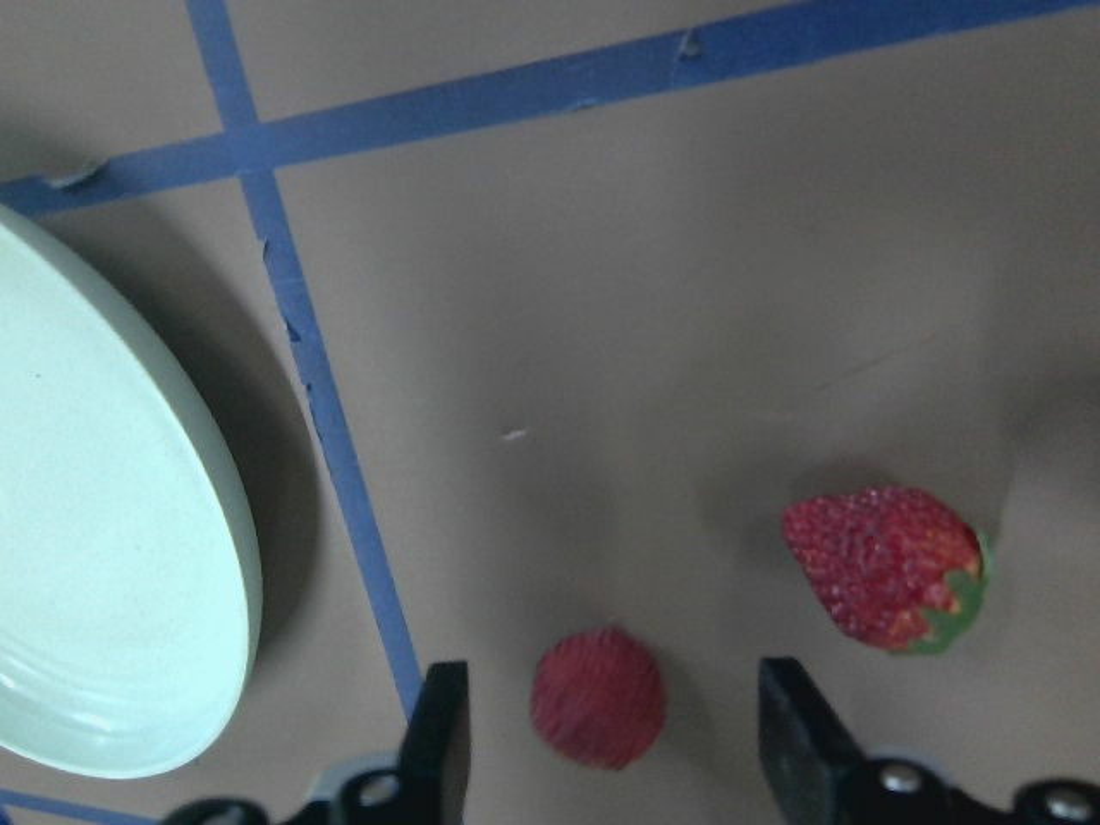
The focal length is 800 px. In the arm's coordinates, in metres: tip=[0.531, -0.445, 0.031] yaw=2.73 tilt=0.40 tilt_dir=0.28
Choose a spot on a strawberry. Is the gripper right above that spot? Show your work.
Strawberry: at (891, 562)
Spot straight below the gripper: (651, 602)
Gap right in the image: about 0.049 m
Gap up in the image: about 0.033 m
Image right, in the arm's axes = (cos(yaw), sin(yaw)) = (cos(2.73), sin(2.73)) = (-0.916, 0.400)
Image up, in the arm's axes = (-sin(yaw), cos(yaw)) = (-0.400, -0.916)
Move = gap right * image right + gap up * image up = 0.049 * (-0.916, 0.400) + 0.033 * (-0.400, -0.916) = (-0.058, -0.011) m
New position = tip + move = (0.531, -0.445) + (-0.058, -0.011) = (0.473, -0.456) m
Length of the move = sqrt((-0.058)^2 + (-0.011)^2) = 0.059 m
Lined up (within 0.02 m)? 0.059 >= 0.02, so no
